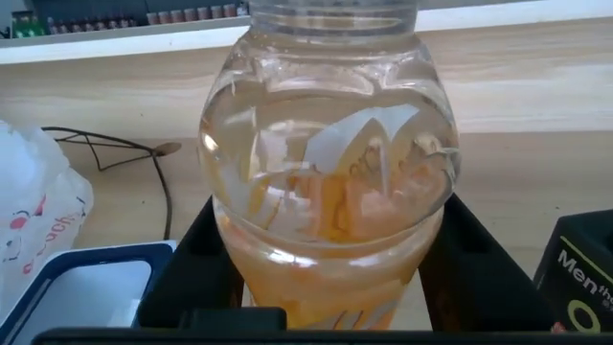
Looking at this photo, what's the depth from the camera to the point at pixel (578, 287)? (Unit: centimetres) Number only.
14.6
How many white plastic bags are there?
One
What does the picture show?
A clear plastic container with an orange and white label is held between dark gripper fingers above a light wooden surface, with a white plastic bag, a blue-rimmed object and a black box nearby.
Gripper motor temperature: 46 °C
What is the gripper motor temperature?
46 °C
